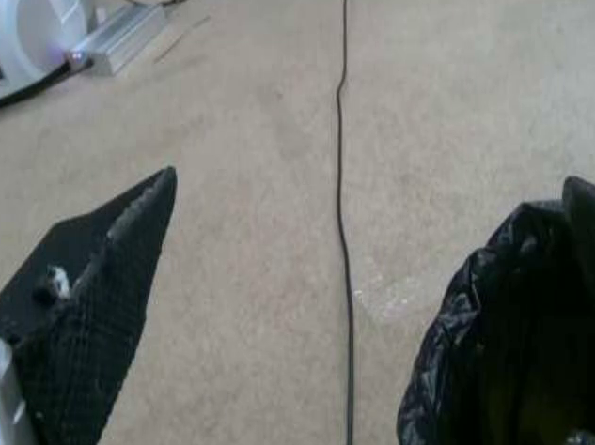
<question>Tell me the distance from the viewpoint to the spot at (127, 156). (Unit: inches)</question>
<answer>35.1 in.</answer>
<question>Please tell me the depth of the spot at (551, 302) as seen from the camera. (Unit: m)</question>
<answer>Estimated at 0.282 m.</answer>
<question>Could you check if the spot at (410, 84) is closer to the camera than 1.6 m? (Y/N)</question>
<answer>Y</answer>
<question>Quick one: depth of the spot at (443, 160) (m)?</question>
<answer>Depth: 0.739 m.</answer>
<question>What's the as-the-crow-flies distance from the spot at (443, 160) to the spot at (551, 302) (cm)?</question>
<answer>About 47.7 cm.</answer>
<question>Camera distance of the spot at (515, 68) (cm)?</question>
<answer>Around 86.9 cm.</answer>
